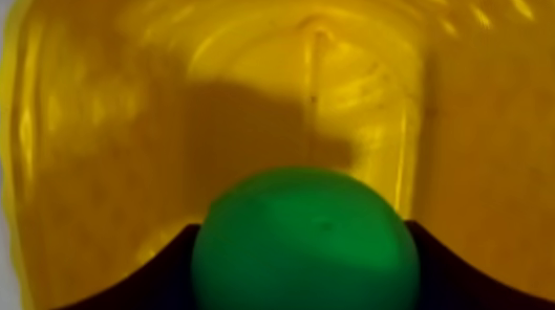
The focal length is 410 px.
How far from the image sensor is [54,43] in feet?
0.328

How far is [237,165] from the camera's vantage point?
194mm

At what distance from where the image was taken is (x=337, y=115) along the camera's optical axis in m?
0.192

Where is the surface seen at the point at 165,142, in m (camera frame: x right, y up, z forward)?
(-0.050, 0.005, 0.177)

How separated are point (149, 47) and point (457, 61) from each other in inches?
5.33

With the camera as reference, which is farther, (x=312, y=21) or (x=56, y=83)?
(x=312, y=21)

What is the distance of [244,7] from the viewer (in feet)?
0.552

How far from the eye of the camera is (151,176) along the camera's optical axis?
172 millimetres

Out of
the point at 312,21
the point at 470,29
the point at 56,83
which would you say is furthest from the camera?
the point at 312,21

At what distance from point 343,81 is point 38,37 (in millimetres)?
135

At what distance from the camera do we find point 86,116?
4.93 inches

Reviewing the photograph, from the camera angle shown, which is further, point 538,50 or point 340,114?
point 340,114

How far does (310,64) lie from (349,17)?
0.029 m

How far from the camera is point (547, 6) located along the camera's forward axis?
11.1 centimetres

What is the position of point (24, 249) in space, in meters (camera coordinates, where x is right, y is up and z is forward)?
(-0.073, -0.027, 0.098)

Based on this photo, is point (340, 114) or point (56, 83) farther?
point (340, 114)

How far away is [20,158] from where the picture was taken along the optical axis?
97 millimetres

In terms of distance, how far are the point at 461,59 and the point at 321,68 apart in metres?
0.066

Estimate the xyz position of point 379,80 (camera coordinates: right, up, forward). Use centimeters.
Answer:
(4.8, 3.6, 18.8)

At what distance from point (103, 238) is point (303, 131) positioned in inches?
4.06

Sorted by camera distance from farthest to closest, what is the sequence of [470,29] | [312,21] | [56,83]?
[312,21] > [470,29] > [56,83]

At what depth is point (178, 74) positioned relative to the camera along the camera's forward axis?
0.573 ft
